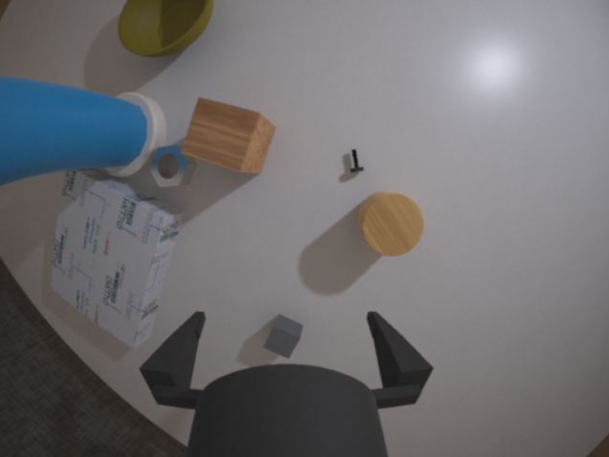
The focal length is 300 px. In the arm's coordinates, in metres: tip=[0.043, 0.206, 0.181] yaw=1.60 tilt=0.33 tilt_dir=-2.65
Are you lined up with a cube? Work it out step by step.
Cube: at (284, 336)
Going straight down, the gripper lands at: (305, 259)
Error right in the picture ~ -0.017 m
Error up in the picture ~ -0.068 m
Picture right, in the arm's axes = (cos(yaw), sin(yaw)) = (cos(1.60), sin(1.60)) = (-0.029, 1.000)
Picture up, in the arm's axes = (-sin(yaw), cos(yaw)) = (-1.000, -0.029)
Move = error right * picture right + error up * picture up = -0.017 * (-0.029, 1.000) + (-0.068) * (-1.000, -0.029) = (0.068, -0.015) m
Target = tip + move = (0.043, 0.206) + (0.068, -0.015) = (0.111, 0.191) m
Length of the move = sqrt(0.068**2 + (-0.015)**2) = 0.070 m
Lined up (within 0.02 m)? 0.070 >= 0.02, so no
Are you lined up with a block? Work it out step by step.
Block: at (228, 136)
Going straight down, the gripper lands at: (305, 259)
Error right in the picture ~ -0.051 m
Error up in the picture ~ 0.107 m
Picture right, in the arm's axes = (cos(yaw), sin(yaw)) = (cos(1.60), sin(1.60)) = (-0.029, 1.000)
Picture up, in the arm's axes = (-sin(yaw), cos(yaw)) = (-1.000, -0.029)
Move = error right * picture right + error up * picture up = -0.051 * (-0.029, 1.000) + 0.107 * (-1.000, -0.029) = (-0.106, -0.054) m
Target = tip + move = (0.043, 0.206) + (-0.106, -0.054) = (-0.063, 0.152) m
Length of the move = sqrt((-0.106)**2 + (-0.054)**2) = 0.119 m
Lined up (within 0.02 m)? 0.119 >= 0.02, so no
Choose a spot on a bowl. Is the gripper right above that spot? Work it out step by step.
Bowl: at (162, 25)
Going straight down, the gripper lands at: (305, 259)
Error right in the picture ~ -0.156 m
Error up in the picture ~ 0.252 m
Picture right, in the arm's axes = (cos(yaw), sin(yaw)) = (cos(1.60), sin(1.60)) = (-0.029, 1.000)
Picture up, in the arm's axes = (-sin(yaw), cos(yaw)) = (-1.000, -0.029)
Move = error right * picture right + error up * picture up = -0.156 * (-0.029, 1.000) + 0.252 * (-1.000, -0.029) = (-0.247, -0.163) m
Target = tip + move = (0.043, 0.206) + (-0.247, -0.163) = (-0.204, 0.043) m
Length of the move = sqrt((-0.247)**2 + (-0.163)**2) = 0.296 m
Lined up (within 0.02 m)? 0.296 >= 0.02, so no
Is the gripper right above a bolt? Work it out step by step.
Bolt: at (356, 163)
Going straight down, the gripper lands at: (305, 259)
Error right in the picture ~ 0.044 m
Error up in the picture ~ 0.090 m
Picture right, in the arm's axes = (cos(yaw), sin(yaw)) = (cos(1.60), sin(1.60)) = (-0.029, 1.000)
Picture up, in the arm's axes = (-sin(yaw), cos(yaw)) = (-1.000, -0.029)
Move = error right * picture right + error up * picture up = 0.044 * (-0.029, 1.000) + 0.090 * (-1.000, -0.029) = (-0.091, 0.041) m
Target = tip + move = (0.043, 0.206) + (-0.091, 0.041) = (-0.048, 0.247) m
Length of the move = sqrt((-0.091)**2 + 0.041**2) = 0.100 m
Lined up (within 0.02 m)? 0.100 >= 0.02, so no
